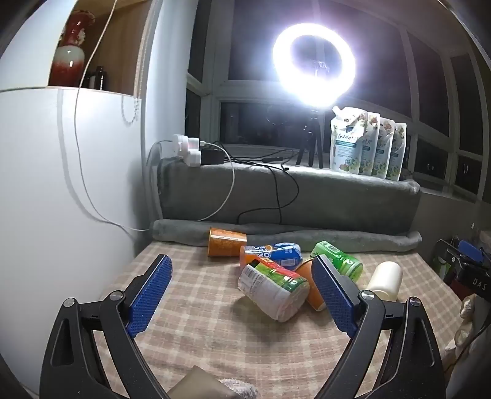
**Tell me if the orange patterned cup @ column 224, row 243 would slide into a 4 cm opening without touching the sides. Yes or no?**
No

**distance from camera to the orange patterned cup @ column 224, row 243 (cm)? A rough figure will do.**
41

**Please tell me how long the orange patterned cup @ column 224, row 243 is. I need it in cm. A rough figure will do.**
8

**From where this photo was taken, how far away is the green bottle (cm)? A rough figure will do.**
32

